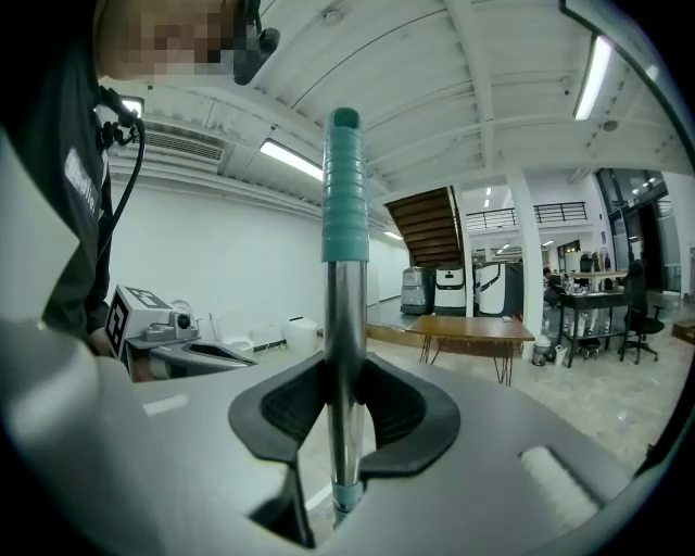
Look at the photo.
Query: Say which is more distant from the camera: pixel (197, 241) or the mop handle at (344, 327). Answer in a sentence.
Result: That's pixel (197, 241).
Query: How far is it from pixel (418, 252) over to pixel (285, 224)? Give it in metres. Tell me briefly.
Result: Looks like 3.19 m.
